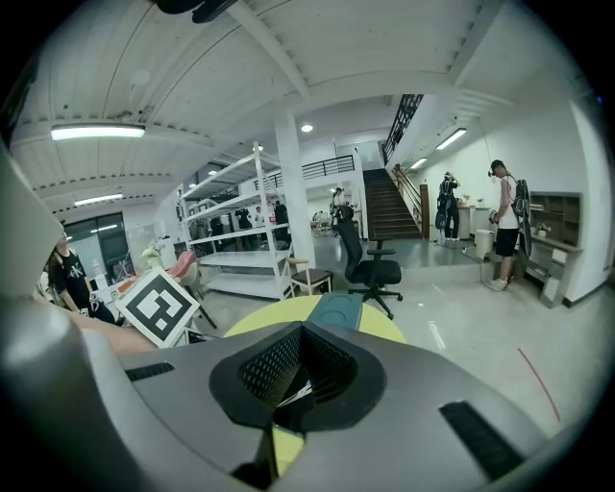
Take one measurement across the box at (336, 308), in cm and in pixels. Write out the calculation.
Physical size ≈ 15.0 cm
Edge pixels: (315, 305), (361, 313)
Size in pixels = √((361 - 315)² + (313 - 305)²) = 47 px
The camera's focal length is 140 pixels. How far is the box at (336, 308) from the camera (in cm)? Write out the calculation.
Distance = focal length × physical size / size in pixels = 140 × 15.0 / 47 = 44.7 cm
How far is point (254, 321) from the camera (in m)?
0.529
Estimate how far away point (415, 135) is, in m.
2.138
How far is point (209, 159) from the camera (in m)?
2.161
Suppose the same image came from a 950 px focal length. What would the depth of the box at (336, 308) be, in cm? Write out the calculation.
Distance = focal length × physical size / size in pixels = 950 × 15.0 / 47 = 303.2 cm
